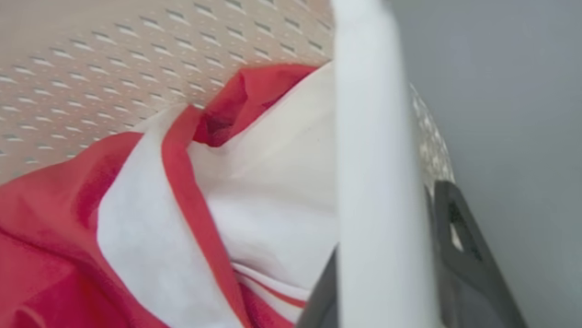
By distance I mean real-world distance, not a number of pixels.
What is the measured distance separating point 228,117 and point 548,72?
0.488 ft

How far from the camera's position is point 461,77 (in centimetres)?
21.3

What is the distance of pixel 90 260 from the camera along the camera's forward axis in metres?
0.214

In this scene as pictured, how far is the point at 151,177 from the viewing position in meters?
0.185

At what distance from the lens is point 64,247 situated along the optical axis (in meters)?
0.216

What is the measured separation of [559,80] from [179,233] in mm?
175

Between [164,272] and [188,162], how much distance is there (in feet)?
0.136

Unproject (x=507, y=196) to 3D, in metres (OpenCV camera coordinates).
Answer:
(0.099, 0.015, 0.191)

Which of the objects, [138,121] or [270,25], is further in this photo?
[138,121]

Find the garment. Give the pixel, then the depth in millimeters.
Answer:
[62,307], 209 millimeters

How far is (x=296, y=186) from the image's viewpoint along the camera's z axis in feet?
0.588

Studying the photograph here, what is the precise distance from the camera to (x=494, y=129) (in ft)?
0.654

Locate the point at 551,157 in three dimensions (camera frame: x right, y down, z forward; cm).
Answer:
(11.7, -0.3, 18.4)

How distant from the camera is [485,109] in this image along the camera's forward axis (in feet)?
0.667

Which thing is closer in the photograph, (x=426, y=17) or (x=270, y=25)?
(x=270, y=25)

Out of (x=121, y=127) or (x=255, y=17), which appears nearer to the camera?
(x=255, y=17)

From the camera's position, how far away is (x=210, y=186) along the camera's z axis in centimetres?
18.7

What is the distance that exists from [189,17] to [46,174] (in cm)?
10.9
